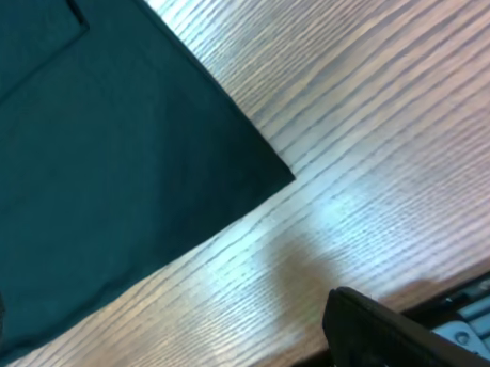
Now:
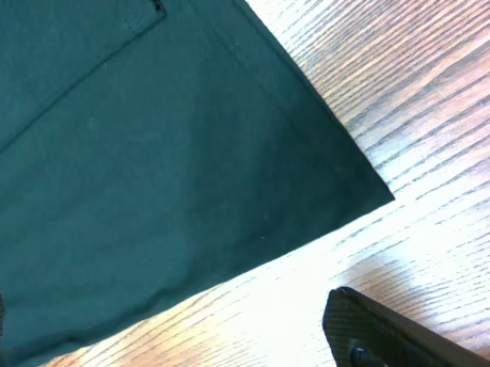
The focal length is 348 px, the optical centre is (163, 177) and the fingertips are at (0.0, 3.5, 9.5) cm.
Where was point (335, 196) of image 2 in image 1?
[248, 181]
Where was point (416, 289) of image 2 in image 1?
[323, 256]
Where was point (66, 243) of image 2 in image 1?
[9, 247]
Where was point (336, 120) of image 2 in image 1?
[242, 113]
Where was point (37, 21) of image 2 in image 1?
out of view
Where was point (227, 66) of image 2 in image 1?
[146, 72]
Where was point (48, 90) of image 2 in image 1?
out of view
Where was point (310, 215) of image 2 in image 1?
[228, 200]
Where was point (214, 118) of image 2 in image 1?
[139, 119]
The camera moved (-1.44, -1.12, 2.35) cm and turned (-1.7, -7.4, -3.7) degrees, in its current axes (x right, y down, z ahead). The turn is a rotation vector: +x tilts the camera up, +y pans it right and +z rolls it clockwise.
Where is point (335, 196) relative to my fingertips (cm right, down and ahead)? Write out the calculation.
In image 1: (248, 181)
Lens distortion: small
Corrected for the turn = (248, 181) rotated by (1.7, 7.4, 3.7) degrees = (297, 178)
Disparity in x = 297 - 335 = -38 px
Pixels from centre = 297 - 163 = 134 px
Depth = (focal length * move right - pixels from centre * move ahead) / disparity = (348 * (-1.44) - 134 * 2.35) / (-38) = (-501.12 - 314.9) / (-38) = -816.02 / (-38) = 21.5 cm
Right of the camera = (x - centre x) * depth / focal length = (335 - 163) * 21.5 / 348 = 10.6 cm
Down from the camera = (y - centre y) * depth / focal length = (196 - 177) * 21.5 / 348 = 1.2 cm
Offset = (right, down, depth) - fingertips = (10.6, 1.2, 21.5) - (0.0, 3.5, 9.5) = (10.6, -2.3, 12.0) cm
Would closing now pinch that exact spot? no
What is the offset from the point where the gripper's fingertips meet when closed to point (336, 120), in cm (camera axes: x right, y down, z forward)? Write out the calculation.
In image 1: (242, 113)
Lens distortion: small
Corrected for the turn = (242, 113) rotated by (1.7, 7.4, 3.7) degrees = (296, 106)
Disparity in x = 296 - 336 = -40 px
Pixels from centre = 296 - 163 = 133 px
Depth = (focal length * move right - pixels from centre * move ahead) / disparity = (348 * (-1.44) - 133 * 2.35) / (-40) = (-501.12 - 312.55) / (-40) = -813.67 / (-40) = 20.3 cm
Right of the camera: about 10.2 cm
Down from the camera: about -3.4 cm
Offset = (right, down, depth) - fingertips = (10.2, -3.4, 20.3) - (0.0, 3.5, 9.5) = (10.2, -6.9, 10.8) cm
Would closing now pinch that exact spot? no
